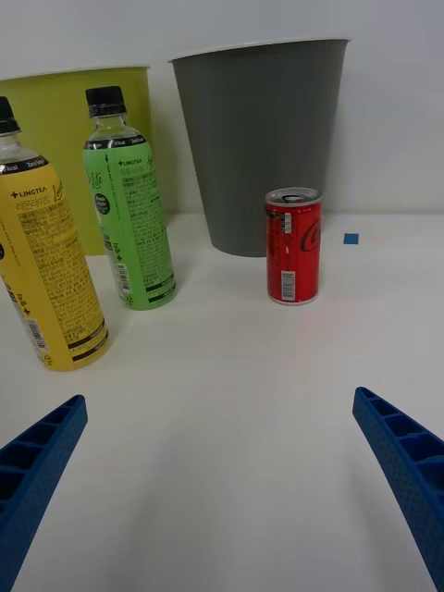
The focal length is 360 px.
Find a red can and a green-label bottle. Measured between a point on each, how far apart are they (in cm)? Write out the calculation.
Red can: pixel (293, 223), depth ≈ 31.8 cm
Green-label bottle: pixel (124, 188), depth ≈ 31.6 cm
Gap in the image plane ≈ 15.1 cm
Depth gap = 31.8 - 31.6 = 0.2 cm
Straight-line distance = √(gap in the image plane² + depth gap²) = √(15.1² + 0.2²) = 15.1 cm
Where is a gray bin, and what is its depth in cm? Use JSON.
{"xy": [247, 124], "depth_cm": 37.8}
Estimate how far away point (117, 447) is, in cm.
24.0
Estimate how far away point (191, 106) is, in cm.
40.2
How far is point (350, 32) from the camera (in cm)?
45.6
